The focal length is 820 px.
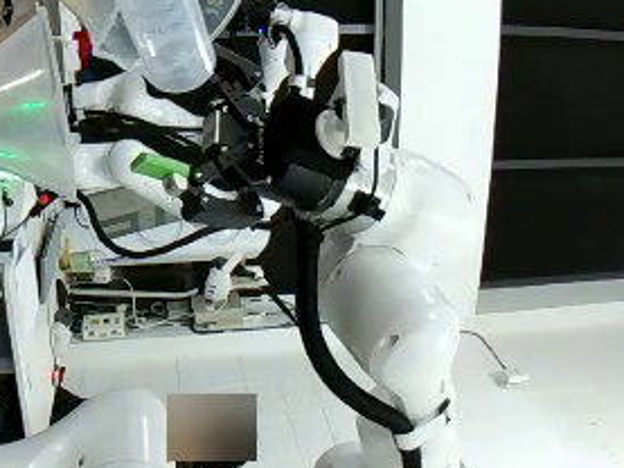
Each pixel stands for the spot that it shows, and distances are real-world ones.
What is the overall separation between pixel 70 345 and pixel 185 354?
0.753m

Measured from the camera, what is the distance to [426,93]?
4706 mm

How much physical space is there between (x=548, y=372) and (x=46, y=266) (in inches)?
123.09

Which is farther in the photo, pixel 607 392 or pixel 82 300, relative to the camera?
pixel 82 300

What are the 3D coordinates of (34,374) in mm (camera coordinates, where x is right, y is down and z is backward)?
(-734, 374, -2062)

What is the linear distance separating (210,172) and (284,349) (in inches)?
170.43

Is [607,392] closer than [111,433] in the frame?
No

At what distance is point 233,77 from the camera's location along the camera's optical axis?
2.035ft

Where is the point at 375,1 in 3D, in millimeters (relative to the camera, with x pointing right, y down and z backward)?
(398, -1395, -4764)

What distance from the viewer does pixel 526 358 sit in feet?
15.190

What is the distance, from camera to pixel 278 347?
4902 millimetres

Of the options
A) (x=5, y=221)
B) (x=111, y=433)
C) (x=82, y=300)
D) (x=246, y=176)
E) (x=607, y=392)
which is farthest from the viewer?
(x=82, y=300)

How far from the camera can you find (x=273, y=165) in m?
0.627

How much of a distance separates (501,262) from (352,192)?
4807 millimetres

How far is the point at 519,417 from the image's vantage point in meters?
4.123

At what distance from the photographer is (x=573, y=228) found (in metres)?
5.273

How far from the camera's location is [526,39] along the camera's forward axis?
4691mm

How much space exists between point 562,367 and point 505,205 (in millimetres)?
1134

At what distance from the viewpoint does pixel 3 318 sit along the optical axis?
2315 mm

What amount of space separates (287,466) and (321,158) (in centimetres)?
343.5

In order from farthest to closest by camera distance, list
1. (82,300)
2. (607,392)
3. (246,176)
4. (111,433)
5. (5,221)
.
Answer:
(82,300) > (607,392) > (5,221) > (111,433) > (246,176)

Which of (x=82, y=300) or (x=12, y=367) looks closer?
(x=12, y=367)

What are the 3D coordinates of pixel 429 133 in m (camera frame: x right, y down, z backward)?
(0.704, -0.597, -4.819)
